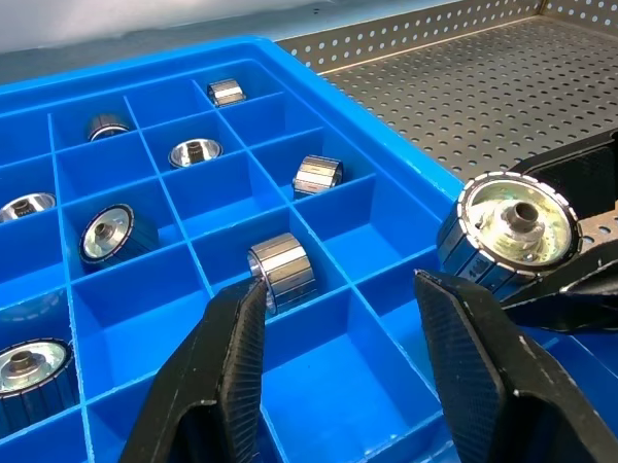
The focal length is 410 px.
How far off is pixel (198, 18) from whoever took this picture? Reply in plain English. Pixel (198, 18) lies at roughly 53.6 centimeters from the camera.
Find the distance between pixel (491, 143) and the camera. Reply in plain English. From the lens, pixel (491, 143) is about 32.4 centimeters away.
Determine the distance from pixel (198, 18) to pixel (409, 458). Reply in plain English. The Euclidean distance from pixel (198, 18) to pixel (409, 458) measures 57.0 centimeters.
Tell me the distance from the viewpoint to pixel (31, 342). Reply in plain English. The camera is separated from pixel (31, 342) by 16.6 centimeters.
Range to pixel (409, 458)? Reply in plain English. Along the camera's viewing axis, pixel (409, 458) is 13.6 centimeters out.
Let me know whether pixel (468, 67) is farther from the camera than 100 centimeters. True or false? False
